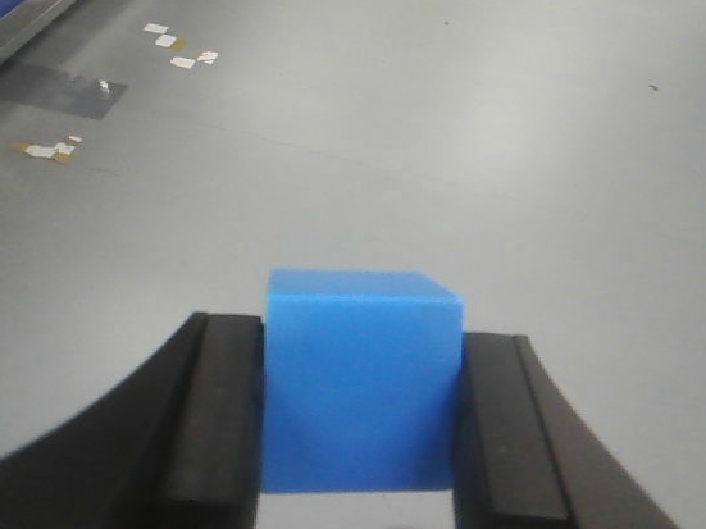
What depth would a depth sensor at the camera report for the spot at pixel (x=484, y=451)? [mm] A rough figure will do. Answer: 88mm
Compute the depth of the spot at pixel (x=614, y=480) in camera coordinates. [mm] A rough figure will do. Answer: 83mm
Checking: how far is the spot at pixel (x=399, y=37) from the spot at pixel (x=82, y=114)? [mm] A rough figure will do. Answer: 996mm
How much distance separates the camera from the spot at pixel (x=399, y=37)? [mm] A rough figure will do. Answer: 2022mm
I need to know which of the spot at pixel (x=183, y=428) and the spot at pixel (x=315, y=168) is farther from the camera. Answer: the spot at pixel (x=315, y=168)
